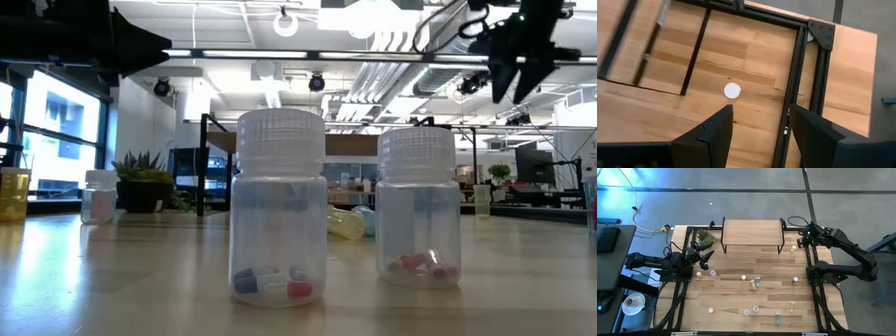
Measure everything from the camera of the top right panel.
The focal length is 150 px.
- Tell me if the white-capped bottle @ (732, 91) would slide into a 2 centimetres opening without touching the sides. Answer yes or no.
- no
